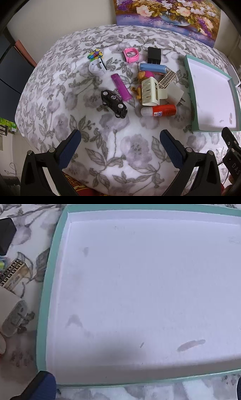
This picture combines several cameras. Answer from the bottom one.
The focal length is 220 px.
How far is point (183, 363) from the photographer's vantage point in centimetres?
20.0

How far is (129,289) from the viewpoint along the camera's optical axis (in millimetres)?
242

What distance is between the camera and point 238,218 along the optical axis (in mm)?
293

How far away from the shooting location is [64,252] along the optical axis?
10.70 inches

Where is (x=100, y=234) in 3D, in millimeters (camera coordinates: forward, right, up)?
(287, -29, 92)

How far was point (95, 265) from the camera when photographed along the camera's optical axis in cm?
26.0

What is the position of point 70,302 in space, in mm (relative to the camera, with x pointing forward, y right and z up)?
(237, -55, 0)

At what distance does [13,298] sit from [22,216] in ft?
0.582

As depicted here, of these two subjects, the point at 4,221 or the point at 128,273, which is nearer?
the point at 128,273

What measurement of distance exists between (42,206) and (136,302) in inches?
9.59

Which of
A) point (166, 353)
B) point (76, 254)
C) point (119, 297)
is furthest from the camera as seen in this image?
point (76, 254)

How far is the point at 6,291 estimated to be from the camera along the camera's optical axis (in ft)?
0.721

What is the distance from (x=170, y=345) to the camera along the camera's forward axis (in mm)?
210

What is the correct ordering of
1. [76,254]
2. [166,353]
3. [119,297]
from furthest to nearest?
[76,254], [119,297], [166,353]

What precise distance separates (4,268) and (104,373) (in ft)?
0.642

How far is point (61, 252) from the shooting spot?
26.7cm

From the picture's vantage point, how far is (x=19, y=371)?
201mm

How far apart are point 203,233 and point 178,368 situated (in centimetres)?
19.7

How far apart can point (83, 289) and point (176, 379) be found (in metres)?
0.138

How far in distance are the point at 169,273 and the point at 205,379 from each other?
127mm

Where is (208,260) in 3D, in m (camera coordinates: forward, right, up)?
(0.263, 0.112, 0.055)

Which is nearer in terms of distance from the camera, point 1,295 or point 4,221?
point 1,295

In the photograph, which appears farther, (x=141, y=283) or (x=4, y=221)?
(x=4, y=221)
